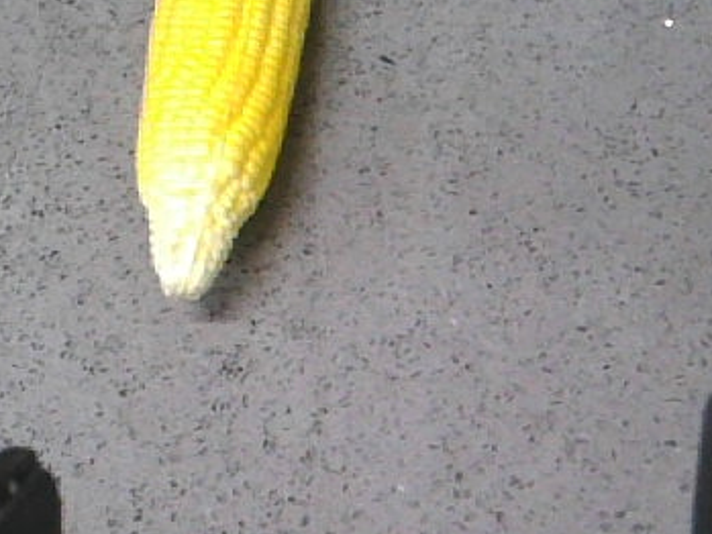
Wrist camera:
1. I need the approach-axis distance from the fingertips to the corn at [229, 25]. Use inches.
About 8.5 inches
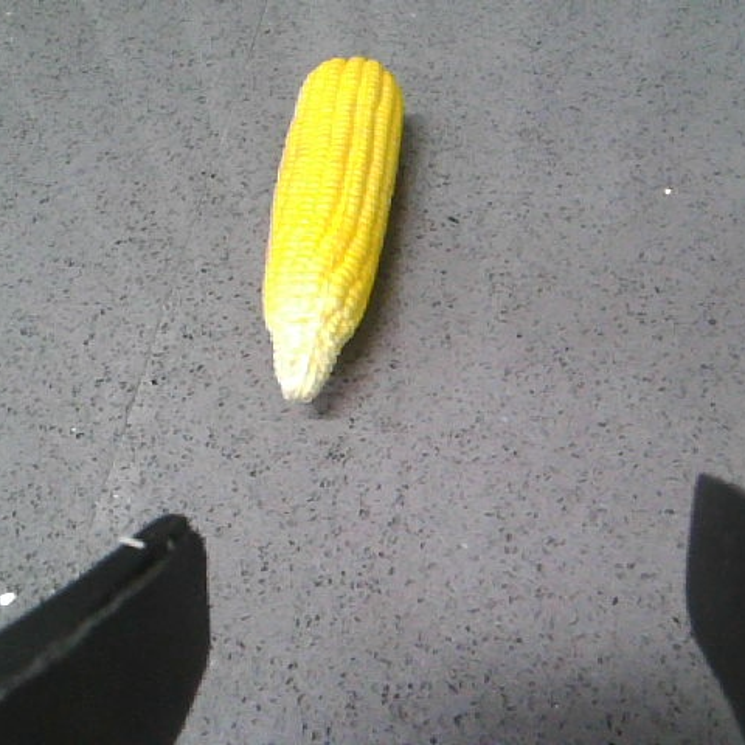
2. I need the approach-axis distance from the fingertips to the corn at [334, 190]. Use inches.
About 8.5 inches
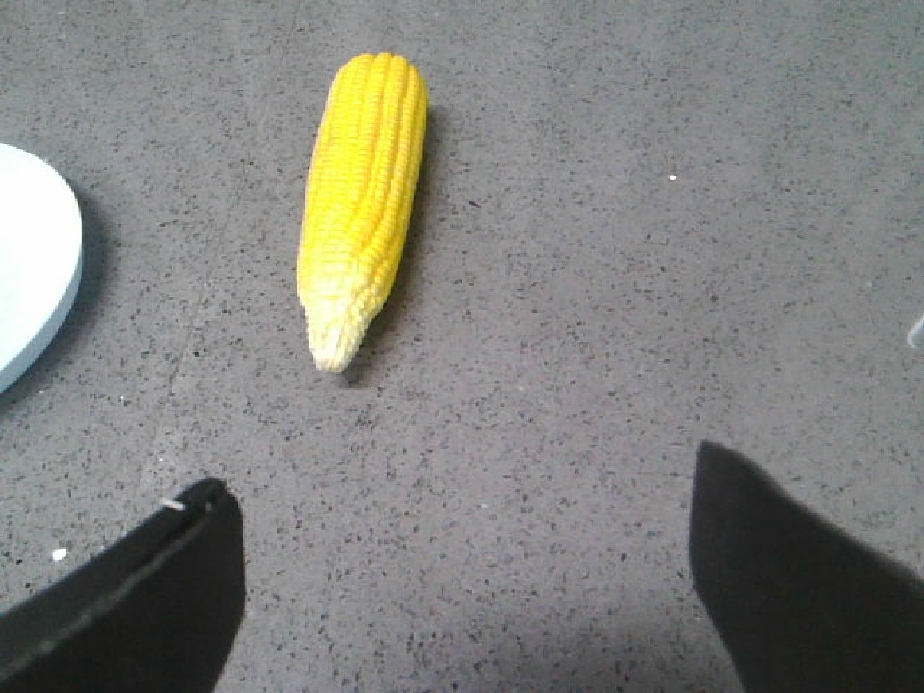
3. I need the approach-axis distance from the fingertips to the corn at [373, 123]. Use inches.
About 9.7 inches
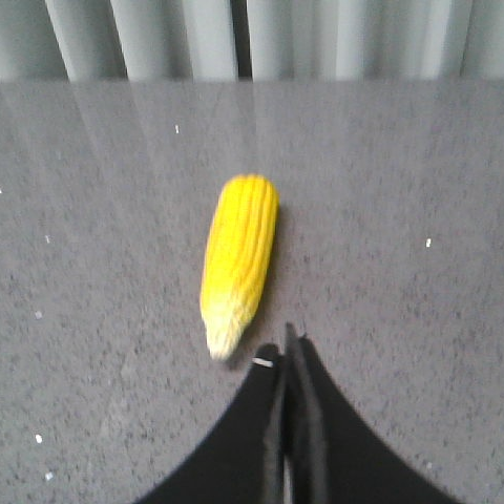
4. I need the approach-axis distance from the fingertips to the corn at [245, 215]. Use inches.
About 11.5 inches
